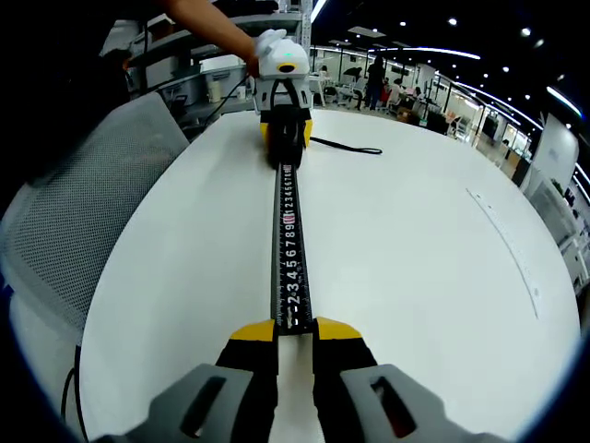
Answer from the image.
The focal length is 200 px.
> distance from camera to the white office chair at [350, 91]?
About 3.631 m
